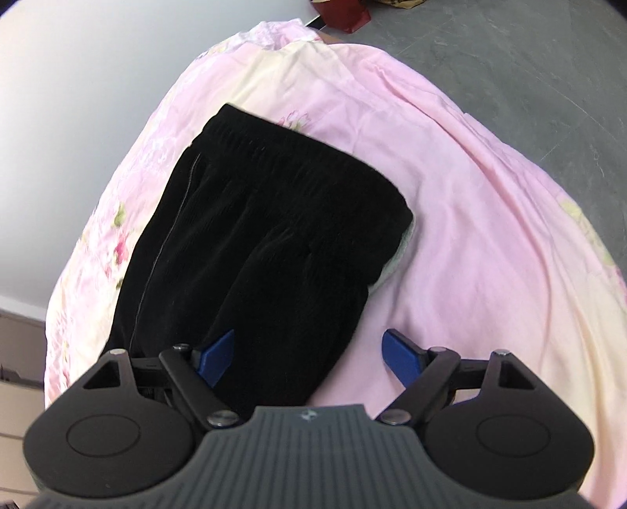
What's the distance to point 470,71 from the camera position?
(A) 1.23 metres
(B) 0.83 metres
B

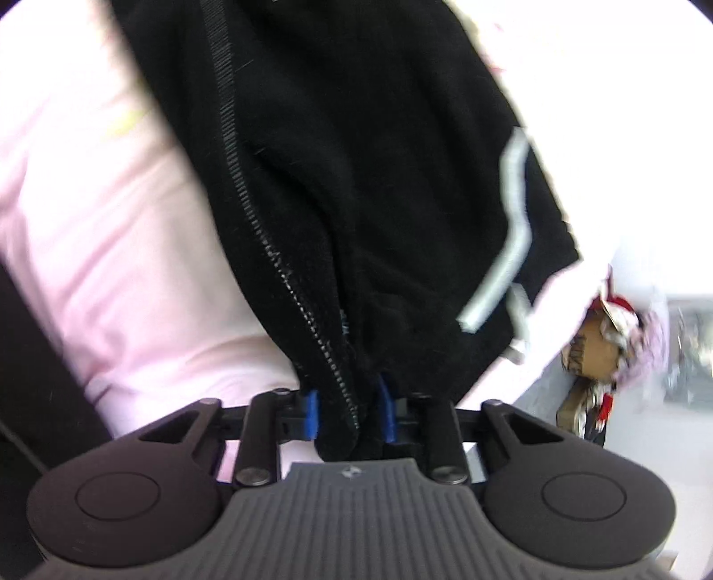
What's the distance to point 285,39 from the camera position?
(A) 0.18 metres
(B) 0.12 metres
(C) 0.29 metres
(D) 0.08 metres
A

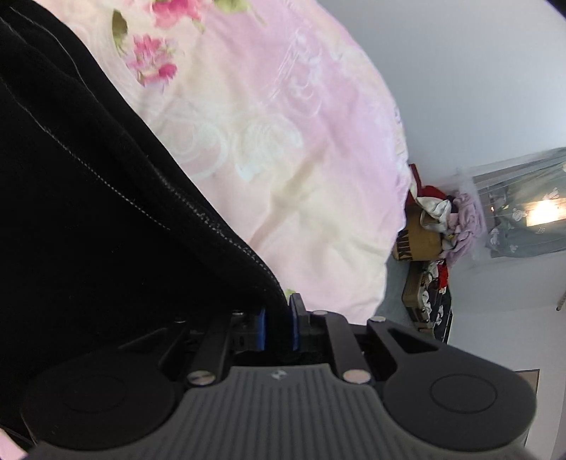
What's the distance to point 409,318 from the camera position?
(A) 1.78 metres
(B) 1.01 metres
A

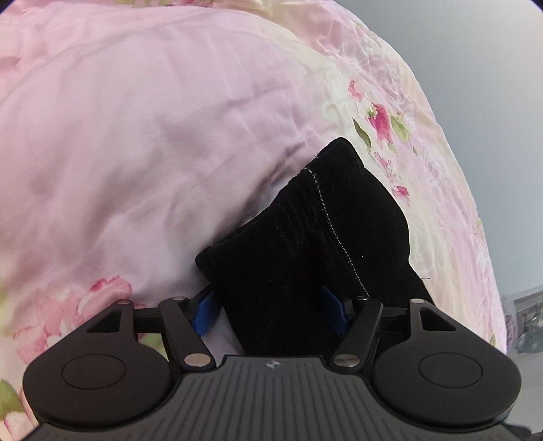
What's the distance to point 272,141 from the camera position?
(A) 0.17 metres
(B) 0.27 metres
A

